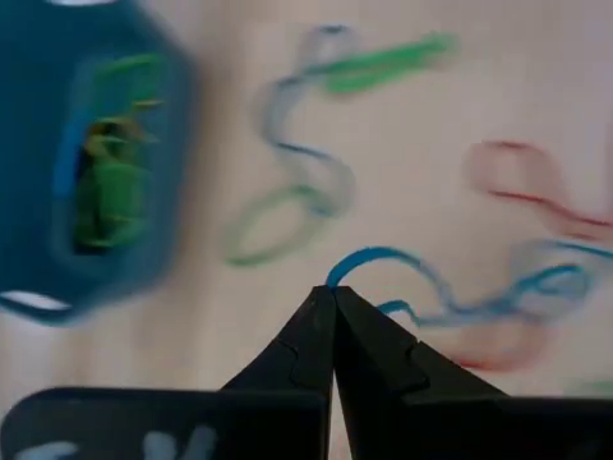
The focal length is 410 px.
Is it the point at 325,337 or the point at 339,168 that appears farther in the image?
the point at 339,168

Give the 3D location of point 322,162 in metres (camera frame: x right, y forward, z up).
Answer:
(0.009, 0.259, 0.042)

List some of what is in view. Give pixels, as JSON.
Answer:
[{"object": "thin blue rubber band", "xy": [487, 307]}]

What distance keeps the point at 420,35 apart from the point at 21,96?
281 mm

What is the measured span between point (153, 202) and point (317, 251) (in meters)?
0.110

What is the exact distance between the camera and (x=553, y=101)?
0.726ft

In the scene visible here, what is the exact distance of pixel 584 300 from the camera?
0.212 metres

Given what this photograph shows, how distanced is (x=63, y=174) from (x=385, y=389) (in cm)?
32.9

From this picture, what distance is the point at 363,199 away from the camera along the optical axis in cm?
25.0

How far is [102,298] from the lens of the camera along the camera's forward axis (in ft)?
0.783

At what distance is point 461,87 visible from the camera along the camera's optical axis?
0.774 feet

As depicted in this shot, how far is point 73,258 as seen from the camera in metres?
0.306

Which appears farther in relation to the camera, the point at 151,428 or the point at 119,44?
the point at 119,44

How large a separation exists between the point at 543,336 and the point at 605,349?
0.087 ft

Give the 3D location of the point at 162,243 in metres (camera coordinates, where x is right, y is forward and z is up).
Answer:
(-0.101, 0.283, -0.009)

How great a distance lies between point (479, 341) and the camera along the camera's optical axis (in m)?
0.225

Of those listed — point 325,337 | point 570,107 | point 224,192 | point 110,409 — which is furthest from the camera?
point 224,192

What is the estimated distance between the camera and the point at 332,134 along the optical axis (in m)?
0.258
